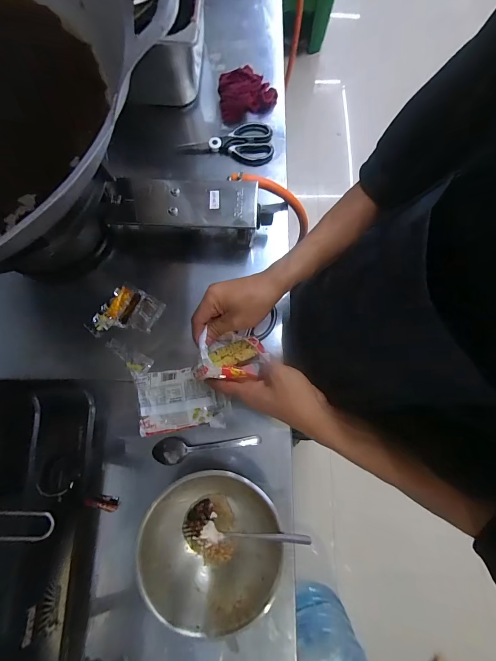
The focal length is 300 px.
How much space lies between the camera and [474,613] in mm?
1445

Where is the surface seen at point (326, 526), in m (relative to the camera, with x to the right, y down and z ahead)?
(0.365, 0.907, 1.376)

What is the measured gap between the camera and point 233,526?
0.468 metres

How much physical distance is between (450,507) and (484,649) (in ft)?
6.208

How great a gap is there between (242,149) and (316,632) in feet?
4.828

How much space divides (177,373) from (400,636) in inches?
65.95

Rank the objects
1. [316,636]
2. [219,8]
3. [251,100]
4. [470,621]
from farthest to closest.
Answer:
[470,621] → [316,636] → [219,8] → [251,100]

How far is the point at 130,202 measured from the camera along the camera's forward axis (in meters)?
0.491

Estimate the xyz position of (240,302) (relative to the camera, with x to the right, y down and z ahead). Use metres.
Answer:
(-0.009, -0.033, 0.346)

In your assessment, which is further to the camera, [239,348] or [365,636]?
[365,636]

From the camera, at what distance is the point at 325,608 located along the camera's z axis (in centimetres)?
104.6

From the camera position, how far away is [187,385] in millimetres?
469

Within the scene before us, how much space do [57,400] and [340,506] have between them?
145.9 cm

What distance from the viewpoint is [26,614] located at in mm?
378

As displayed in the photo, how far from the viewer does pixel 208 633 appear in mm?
381

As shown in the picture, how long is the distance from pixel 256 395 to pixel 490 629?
82.53 inches

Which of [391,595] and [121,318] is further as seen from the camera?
[391,595]

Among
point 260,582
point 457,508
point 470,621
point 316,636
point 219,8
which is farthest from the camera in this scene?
point 470,621

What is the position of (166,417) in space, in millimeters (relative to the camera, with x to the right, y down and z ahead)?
(-127, 137, 465)

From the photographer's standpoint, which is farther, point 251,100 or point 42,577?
point 251,100

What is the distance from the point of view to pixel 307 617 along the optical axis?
1.025m

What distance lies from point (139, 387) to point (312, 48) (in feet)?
6.925

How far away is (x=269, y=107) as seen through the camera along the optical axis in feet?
2.000
